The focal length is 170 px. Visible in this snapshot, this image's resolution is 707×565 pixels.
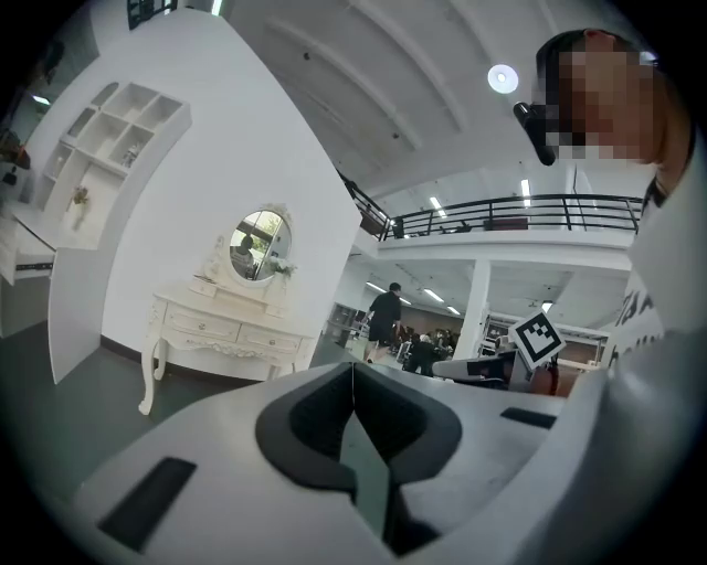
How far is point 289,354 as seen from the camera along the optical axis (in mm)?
1012

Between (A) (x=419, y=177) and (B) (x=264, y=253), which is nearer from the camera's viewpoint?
(B) (x=264, y=253)

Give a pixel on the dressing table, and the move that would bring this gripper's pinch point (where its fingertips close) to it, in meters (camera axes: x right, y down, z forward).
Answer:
[224, 330], offset (-0.713, 0.201, 0.656)

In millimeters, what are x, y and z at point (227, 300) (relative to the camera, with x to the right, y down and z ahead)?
(-895, 118, 1014)

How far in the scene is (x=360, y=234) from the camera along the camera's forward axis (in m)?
3.84

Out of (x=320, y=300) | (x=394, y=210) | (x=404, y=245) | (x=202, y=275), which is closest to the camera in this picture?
(x=202, y=275)

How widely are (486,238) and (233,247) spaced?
3291 mm

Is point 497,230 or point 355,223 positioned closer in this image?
point 355,223

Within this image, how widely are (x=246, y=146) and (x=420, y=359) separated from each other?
3940 mm

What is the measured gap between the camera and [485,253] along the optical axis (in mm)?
2265

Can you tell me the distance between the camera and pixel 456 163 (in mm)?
3622

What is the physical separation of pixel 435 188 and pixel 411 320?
556.9cm

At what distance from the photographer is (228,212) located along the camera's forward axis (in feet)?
3.31

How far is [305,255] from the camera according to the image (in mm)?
1458

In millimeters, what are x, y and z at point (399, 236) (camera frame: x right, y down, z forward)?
(1196, -1253, 4247)

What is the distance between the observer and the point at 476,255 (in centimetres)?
236.5

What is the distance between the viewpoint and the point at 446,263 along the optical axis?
9.653ft

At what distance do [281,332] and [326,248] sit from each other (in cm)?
92.2
